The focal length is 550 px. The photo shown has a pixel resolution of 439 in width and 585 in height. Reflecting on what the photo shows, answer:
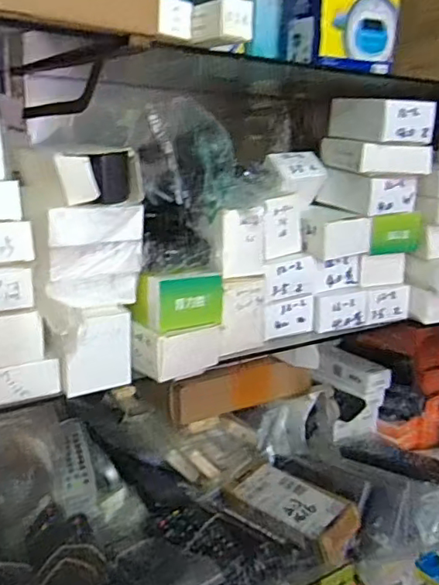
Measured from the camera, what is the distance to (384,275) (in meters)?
0.654

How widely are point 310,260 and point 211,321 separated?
0.147 m

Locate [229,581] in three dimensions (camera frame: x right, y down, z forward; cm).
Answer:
(1.0, 28.9, 55.4)

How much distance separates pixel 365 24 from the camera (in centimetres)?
57.5

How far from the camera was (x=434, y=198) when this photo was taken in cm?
58.6

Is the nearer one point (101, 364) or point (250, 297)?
point (101, 364)

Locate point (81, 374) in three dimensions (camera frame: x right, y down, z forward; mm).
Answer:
(-108, 65, 433)

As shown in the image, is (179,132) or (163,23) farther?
(179,132)

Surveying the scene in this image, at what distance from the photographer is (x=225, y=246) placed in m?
0.511

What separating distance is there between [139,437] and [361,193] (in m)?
0.418

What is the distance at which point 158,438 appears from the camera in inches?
28.43

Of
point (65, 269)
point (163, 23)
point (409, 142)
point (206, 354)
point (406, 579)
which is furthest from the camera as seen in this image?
point (406, 579)

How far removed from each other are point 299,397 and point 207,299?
0.345 m

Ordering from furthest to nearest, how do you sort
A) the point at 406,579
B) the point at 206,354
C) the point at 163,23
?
the point at 406,579 > the point at 206,354 > the point at 163,23

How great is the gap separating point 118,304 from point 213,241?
0.108 m

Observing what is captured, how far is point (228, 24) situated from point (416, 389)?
2.149ft

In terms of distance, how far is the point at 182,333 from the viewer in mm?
469

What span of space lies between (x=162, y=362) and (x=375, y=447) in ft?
1.349

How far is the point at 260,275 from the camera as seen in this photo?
536 mm

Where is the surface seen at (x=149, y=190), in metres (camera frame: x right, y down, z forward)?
(-0.065, -0.094, 0.503)

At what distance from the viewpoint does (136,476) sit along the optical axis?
662mm

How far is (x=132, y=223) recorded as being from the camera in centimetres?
44.4

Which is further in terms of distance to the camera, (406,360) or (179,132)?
(406,360)
